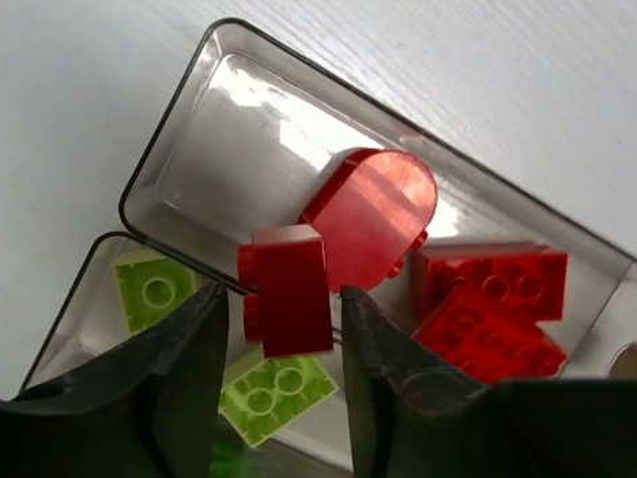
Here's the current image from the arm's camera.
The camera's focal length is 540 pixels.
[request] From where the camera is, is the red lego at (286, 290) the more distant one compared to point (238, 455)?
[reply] nope
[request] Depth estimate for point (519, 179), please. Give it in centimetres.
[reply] Around 25.2 centimetres.
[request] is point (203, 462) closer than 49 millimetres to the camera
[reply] nope
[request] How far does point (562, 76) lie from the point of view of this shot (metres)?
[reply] Roughly 0.245 metres from the viewpoint.
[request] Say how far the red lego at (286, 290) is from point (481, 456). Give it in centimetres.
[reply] My estimate is 10.0 centimetres.
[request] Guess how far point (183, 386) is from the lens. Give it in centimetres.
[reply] 9.5 centimetres.
